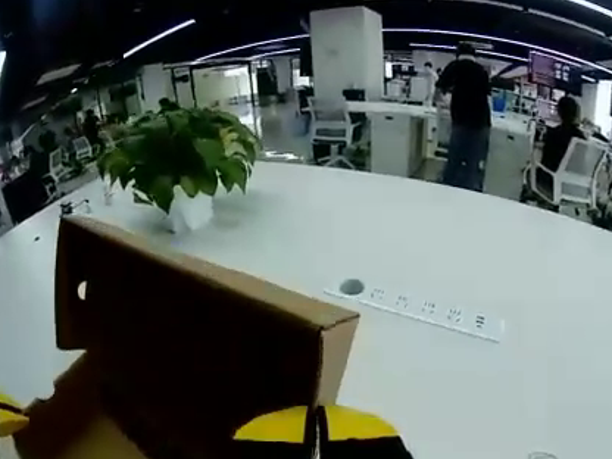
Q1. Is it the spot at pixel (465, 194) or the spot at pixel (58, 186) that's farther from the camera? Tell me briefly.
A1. Probably the spot at pixel (58, 186).

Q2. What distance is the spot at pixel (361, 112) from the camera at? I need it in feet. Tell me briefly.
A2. Looks like 10.3 ft.

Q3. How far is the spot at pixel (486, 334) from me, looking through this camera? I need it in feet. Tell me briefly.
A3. Maybe 1.2 ft.

